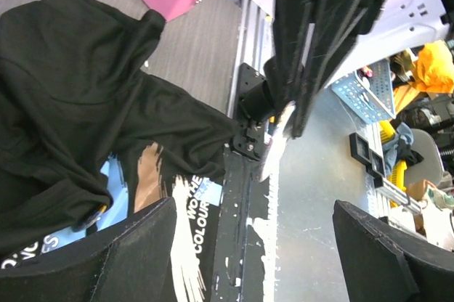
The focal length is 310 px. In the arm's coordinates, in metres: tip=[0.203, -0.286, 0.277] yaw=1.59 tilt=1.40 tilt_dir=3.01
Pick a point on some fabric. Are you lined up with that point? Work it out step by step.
Fabric: at (71, 109)
Where the gripper would land if lowered straight down: (88, 267)
Offset right in the picture: about -0.060 m
Offset up in the picture: about 0.170 m
Picture right, in the arm's axes = (cos(yaw), sin(yaw)) = (cos(1.59), sin(1.59)) = (-0.019, 1.000)
Picture up, in the arm's axes = (-sin(yaw), cos(yaw)) = (-1.000, -0.019)
Move = offset right * picture right + offset up * picture up = -0.060 * (-0.019, 1.000) + 0.170 * (-1.000, -0.019) = (-0.169, -0.063) m
Goal = tip + move = (0.203, -0.286) + (-0.169, -0.063) = (0.034, -0.349) m
Length of the move = sqrt((-0.169)^2 + (-0.063)^2) = 0.180 m
Lined up (within 0.02 m)? 0.180 >= 0.02, so no
